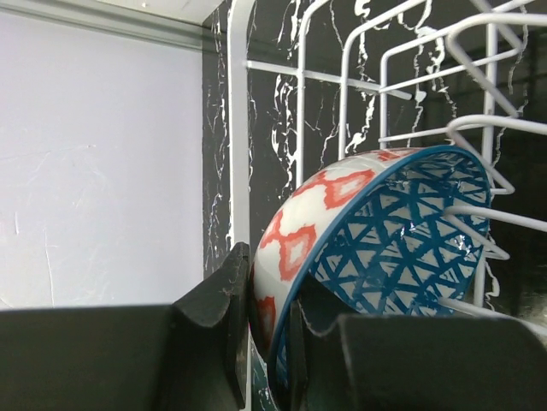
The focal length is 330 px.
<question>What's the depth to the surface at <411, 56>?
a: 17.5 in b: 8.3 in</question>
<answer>b</answer>
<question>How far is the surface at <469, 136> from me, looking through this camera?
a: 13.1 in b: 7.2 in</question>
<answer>b</answer>
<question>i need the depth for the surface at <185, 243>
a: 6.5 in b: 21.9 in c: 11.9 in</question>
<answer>b</answer>
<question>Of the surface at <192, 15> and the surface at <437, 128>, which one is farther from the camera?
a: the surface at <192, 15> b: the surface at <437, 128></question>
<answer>a</answer>
